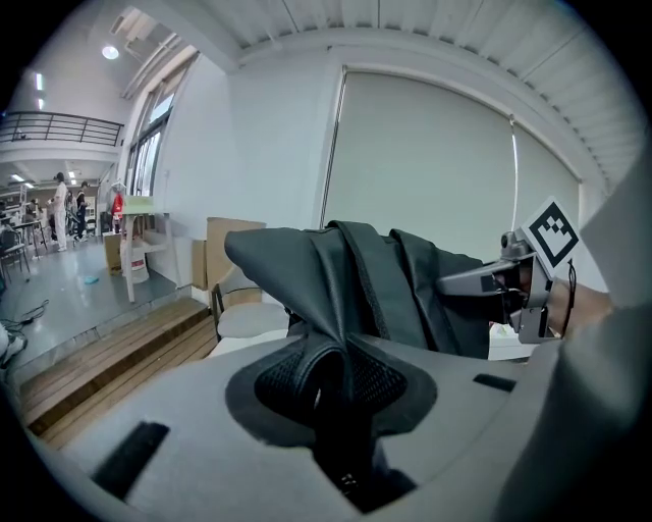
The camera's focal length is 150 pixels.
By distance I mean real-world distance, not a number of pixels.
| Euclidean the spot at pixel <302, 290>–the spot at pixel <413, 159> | 54.0 in. |
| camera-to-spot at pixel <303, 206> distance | 40.0 in. |
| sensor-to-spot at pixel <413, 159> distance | 38.6 in. |
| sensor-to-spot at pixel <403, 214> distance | 42.8 in. |
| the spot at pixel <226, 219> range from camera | 44.2 in. |
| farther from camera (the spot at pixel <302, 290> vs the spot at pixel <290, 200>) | The spot at pixel <290, 200>. |
